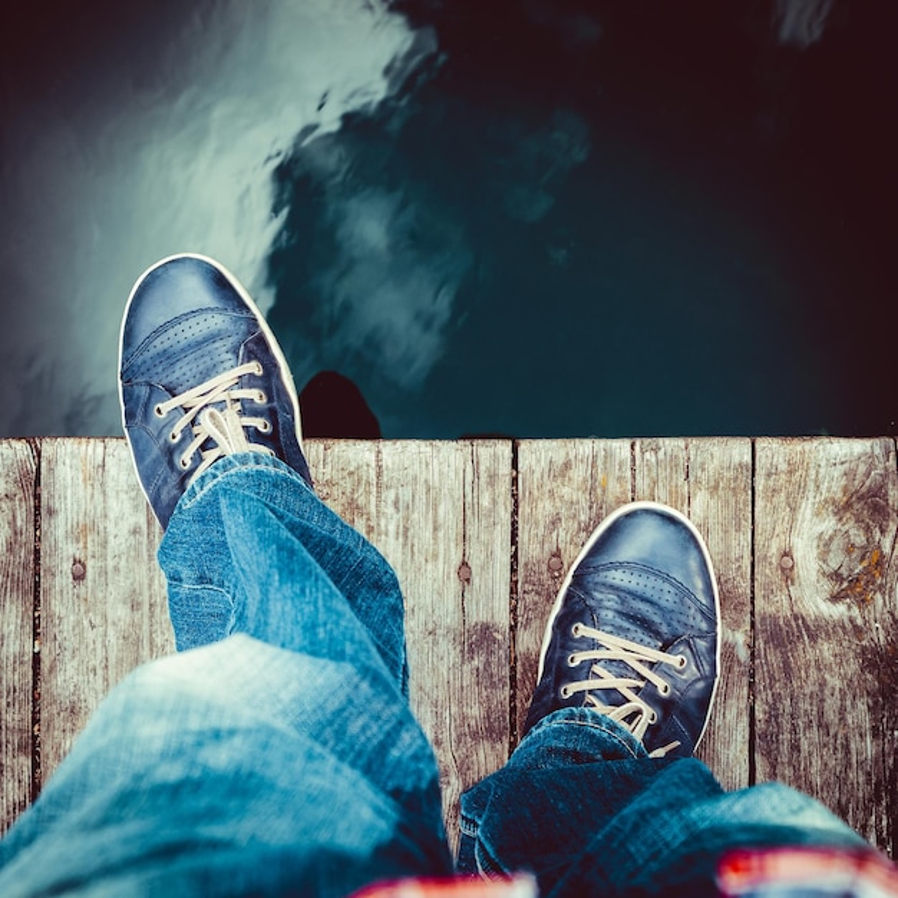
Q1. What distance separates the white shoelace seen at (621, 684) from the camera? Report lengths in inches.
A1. I'd say 20.2 inches.

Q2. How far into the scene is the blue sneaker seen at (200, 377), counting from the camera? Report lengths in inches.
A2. Looks like 20.4 inches.

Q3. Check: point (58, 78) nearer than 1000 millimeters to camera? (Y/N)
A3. Y.

